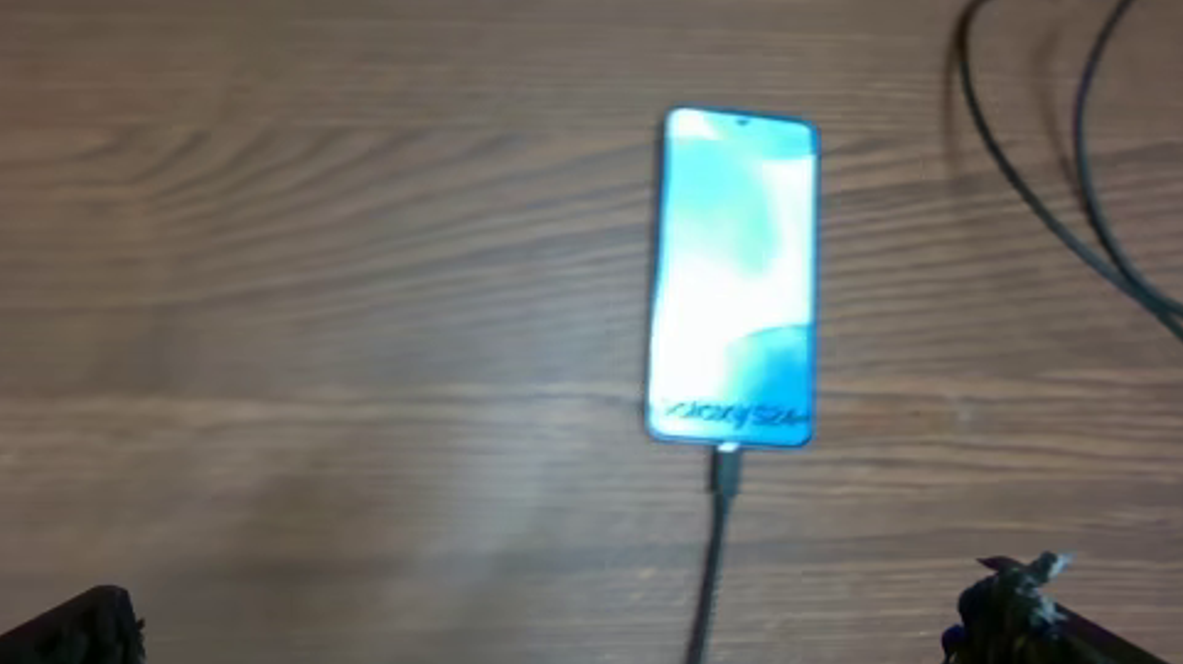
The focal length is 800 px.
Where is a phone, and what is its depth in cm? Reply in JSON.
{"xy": [731, 357], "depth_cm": 36.0}
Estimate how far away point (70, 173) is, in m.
0.35
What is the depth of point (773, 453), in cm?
36.3
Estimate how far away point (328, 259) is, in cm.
35.7
